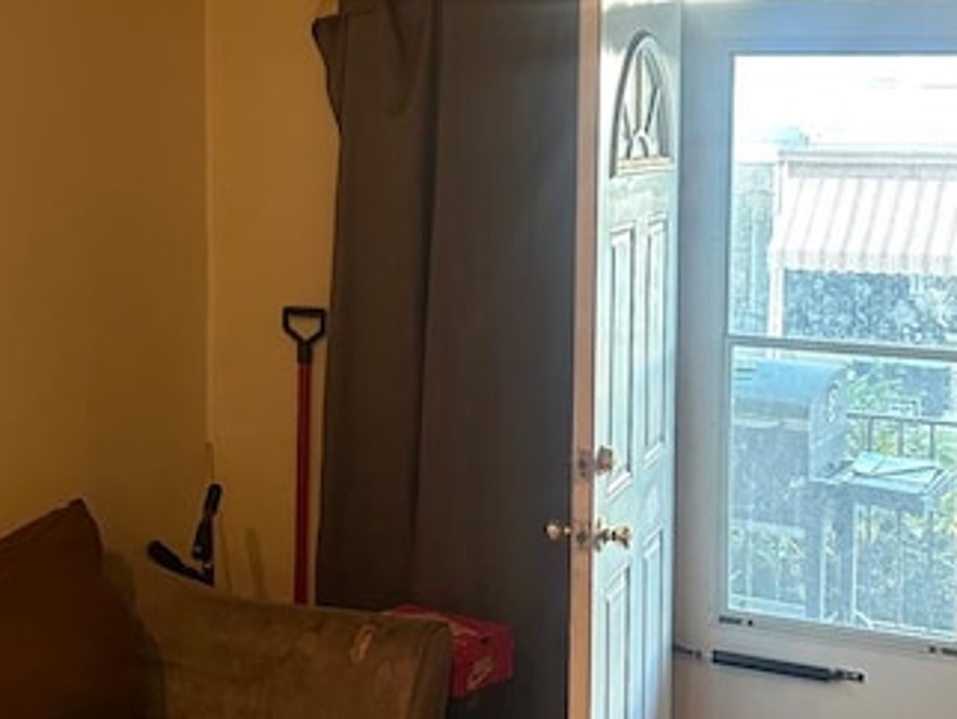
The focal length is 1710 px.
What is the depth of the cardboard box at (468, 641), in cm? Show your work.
Edges: (399, 606), (512, 677)
Real size ≈ 27.9 cm
Size in pixels = √((512 - 399)² + (677 - 606)²) = 133 px
Distance from the camera = focal length × real size / size in pixels = 1710 × 27.9 / 133 = 358.7 cm
